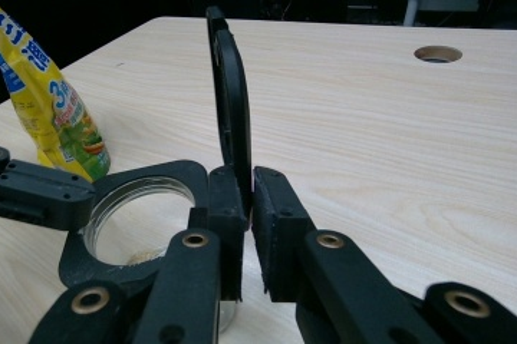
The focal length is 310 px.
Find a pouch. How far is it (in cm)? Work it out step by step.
Pixel: (43, 92)
Endpoints: (12, 98), (62, 74)
Apparent span = √((62 - 12)² + (98 - 74)²) = 55 px
Real span ≈ 4.4 cm
Distance = focal length × real span / apparent span = 310 × 4.4 / 55 = 24.8 cm
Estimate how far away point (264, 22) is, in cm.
55.7
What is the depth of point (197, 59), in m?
0.484
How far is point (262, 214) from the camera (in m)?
0.087
